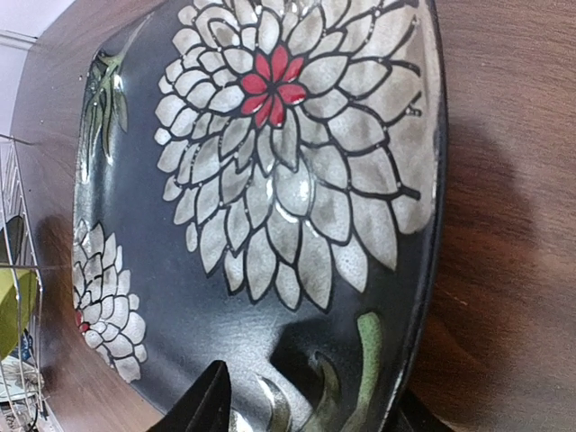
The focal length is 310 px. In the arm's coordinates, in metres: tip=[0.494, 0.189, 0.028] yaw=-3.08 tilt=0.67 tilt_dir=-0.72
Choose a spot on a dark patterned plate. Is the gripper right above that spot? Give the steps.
Dark patterned plate: pixel (263, 150)
Where the gripper would land: (298, 376)
Gap right in the image ≈ -0.011 m
Gap up in the image ≈ 0.077 m
Image right, in the arm's axes = (cos(yaw), sin(yaw)) = (cos(-3.08), sin(-3.08)) = (-0.998, -0.062)
Image up, in the arm's axes = (-sin(yaw), cos(yaw)) = (0.062, -0.998)
Move = gap right · image right + gap up · image up = -0.011 · (-0.998, -0.062) + 0.077 · (0.062, -0.998) = (0.016, -0.076) m
Target = tip + move = (0.494, 0.189) + (0.016, -0.076) = (0.510, 0.113) m
Distance to move = √(0.016² + (-0.076)²) = 0.078 m
Lined up (within 0.02 m)? 0.078 ≥ 0.02, so no
